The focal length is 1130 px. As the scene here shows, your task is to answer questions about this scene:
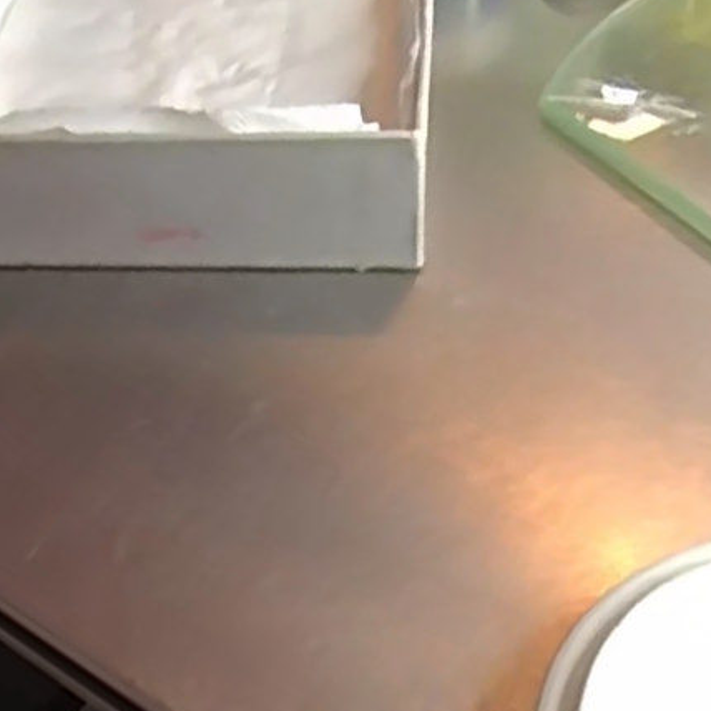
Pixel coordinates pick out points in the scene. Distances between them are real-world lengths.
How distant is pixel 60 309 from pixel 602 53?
0.558ft

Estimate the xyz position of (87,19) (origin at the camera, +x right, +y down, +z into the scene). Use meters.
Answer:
(-0.073, -0.092, 0.309)

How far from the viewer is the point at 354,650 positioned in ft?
0.694

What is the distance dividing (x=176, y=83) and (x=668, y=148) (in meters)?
0.128

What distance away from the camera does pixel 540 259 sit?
281 millimetres

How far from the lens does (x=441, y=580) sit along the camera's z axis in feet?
0.721

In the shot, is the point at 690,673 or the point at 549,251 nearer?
the point at 690,673

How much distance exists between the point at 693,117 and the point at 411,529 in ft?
0.484

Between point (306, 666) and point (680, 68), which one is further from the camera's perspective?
point (680, 68)

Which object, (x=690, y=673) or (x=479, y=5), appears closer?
(x=690, y=673)

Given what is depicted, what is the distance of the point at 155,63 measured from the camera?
0.299 m

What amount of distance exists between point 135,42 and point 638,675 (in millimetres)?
210

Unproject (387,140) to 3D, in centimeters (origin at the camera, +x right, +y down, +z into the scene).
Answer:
(0.7, -4.7, 24.9)

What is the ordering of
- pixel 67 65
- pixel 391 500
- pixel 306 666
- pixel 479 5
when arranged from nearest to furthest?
pixel 306 666 < pixel 391 500 < pixel 67 65 < pixel 479 5

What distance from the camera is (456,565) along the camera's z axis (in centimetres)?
22.2

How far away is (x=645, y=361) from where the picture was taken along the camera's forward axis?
25.8 cm

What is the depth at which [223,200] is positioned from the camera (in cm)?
26.3

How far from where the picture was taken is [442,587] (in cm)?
21.9

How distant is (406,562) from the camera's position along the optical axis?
0.223 m

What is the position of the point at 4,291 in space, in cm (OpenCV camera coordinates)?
(-8.8, -1.6, 28.1)

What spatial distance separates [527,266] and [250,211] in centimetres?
6.9

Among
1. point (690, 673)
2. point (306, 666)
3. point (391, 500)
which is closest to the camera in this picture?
point (690, 673)
